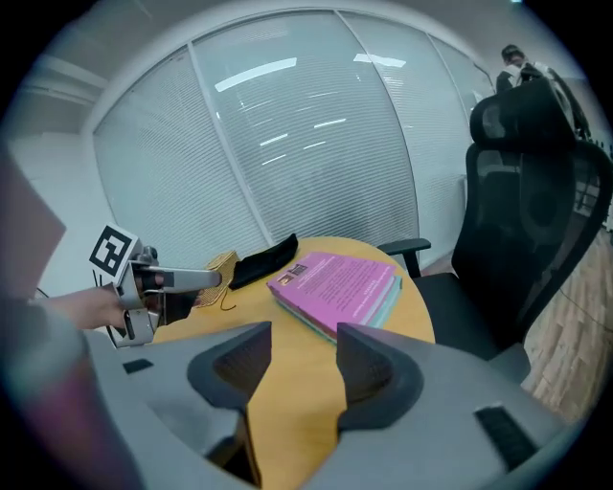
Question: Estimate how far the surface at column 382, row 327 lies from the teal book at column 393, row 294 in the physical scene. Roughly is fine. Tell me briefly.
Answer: 0.06 m or so.

